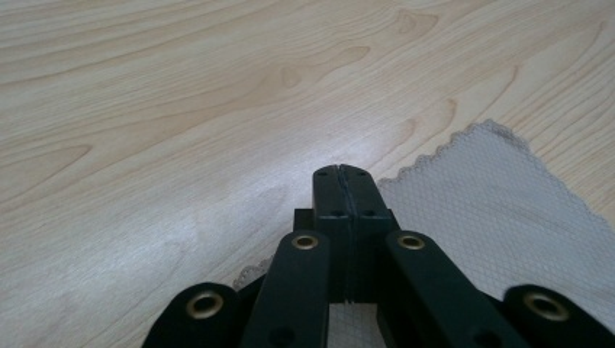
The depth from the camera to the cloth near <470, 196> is sixteen centimetres.
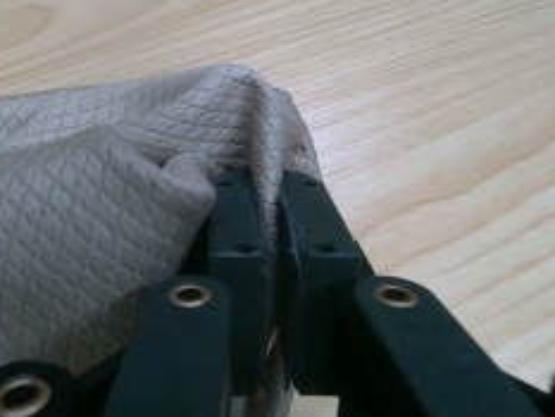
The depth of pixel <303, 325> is eight centimetres.
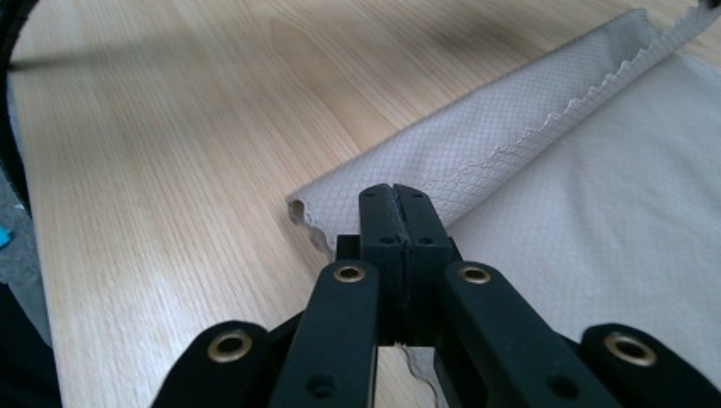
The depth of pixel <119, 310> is twelve centimetres.
